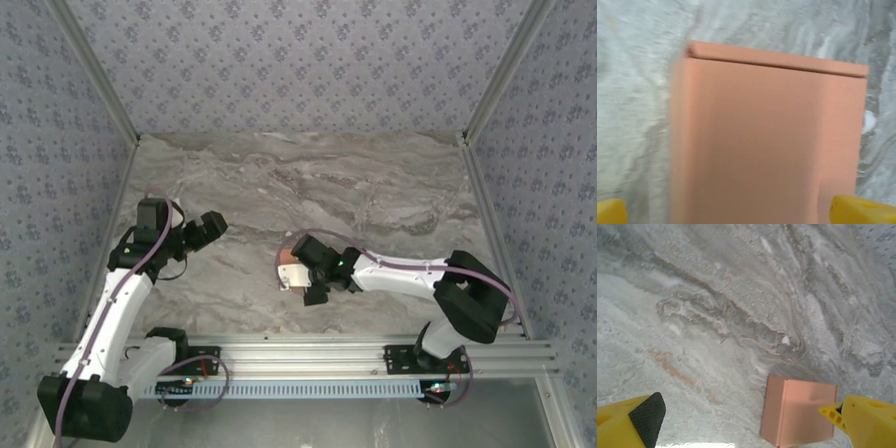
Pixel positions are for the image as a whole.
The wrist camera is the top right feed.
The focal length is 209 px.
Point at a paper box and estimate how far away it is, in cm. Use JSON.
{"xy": [768, 154], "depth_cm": 9.7}
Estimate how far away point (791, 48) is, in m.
0.144
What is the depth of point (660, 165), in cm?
12.0
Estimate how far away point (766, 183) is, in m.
0.098
